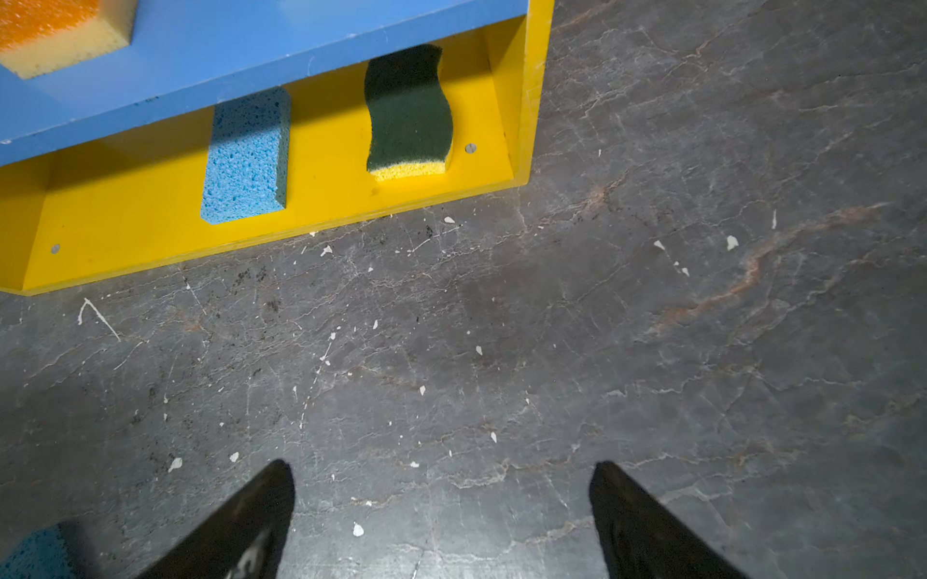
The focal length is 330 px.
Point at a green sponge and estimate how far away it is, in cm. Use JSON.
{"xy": [407, 103], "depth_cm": 27.0}
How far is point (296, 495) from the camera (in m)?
0.237
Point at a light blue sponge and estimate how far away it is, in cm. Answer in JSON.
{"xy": [249, 147], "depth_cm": 30.0}
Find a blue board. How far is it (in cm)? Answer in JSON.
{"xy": [210, 51], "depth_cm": 16.2}
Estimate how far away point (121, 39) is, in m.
0.171
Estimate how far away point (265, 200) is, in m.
0.281
